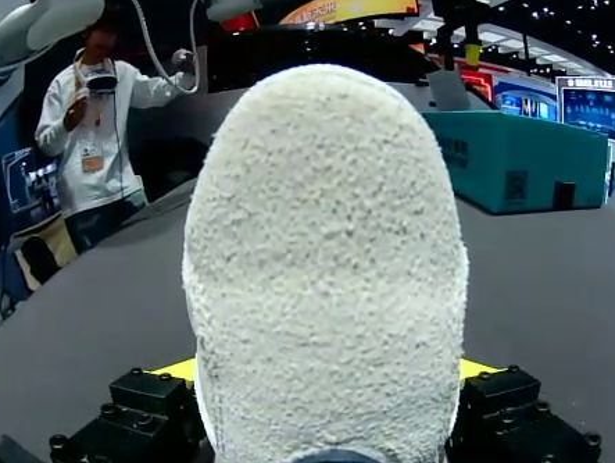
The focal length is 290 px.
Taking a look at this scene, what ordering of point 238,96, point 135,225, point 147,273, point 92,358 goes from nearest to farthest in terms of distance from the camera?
point 92,358 < point 147,273 < point 135,225 < point 238,96

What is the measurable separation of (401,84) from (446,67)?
2.197 m

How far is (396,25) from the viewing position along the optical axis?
13.427 ft

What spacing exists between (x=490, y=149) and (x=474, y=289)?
237mm

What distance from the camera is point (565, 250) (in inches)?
8.89

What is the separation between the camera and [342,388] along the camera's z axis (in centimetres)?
5.3

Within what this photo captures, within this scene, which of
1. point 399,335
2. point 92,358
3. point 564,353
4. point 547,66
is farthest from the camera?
point 547,66

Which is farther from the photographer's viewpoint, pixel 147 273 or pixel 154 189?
pixel 154 189

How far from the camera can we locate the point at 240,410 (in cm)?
5.5

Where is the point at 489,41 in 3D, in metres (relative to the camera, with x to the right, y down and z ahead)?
(3.647, -4.055, 4.291)

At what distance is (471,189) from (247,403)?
442 mm

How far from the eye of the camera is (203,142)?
8.067ft

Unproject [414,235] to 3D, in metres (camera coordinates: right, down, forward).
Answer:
(0.021, 0.001, 0.056)

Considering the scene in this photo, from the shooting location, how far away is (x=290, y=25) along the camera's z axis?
2.186 meters

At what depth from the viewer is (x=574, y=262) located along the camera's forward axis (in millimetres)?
203

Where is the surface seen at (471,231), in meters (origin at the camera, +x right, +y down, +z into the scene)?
(0.187, -0.002, 0.300)

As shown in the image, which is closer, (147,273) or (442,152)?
(147,273)

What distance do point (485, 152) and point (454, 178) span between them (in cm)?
10.3

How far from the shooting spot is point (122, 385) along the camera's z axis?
64 millimetres

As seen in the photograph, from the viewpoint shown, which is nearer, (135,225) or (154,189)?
(135,225)

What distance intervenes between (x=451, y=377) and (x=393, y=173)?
0.048m

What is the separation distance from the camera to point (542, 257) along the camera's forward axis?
0.222m

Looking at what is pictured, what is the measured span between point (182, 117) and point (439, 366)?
281.6 cm
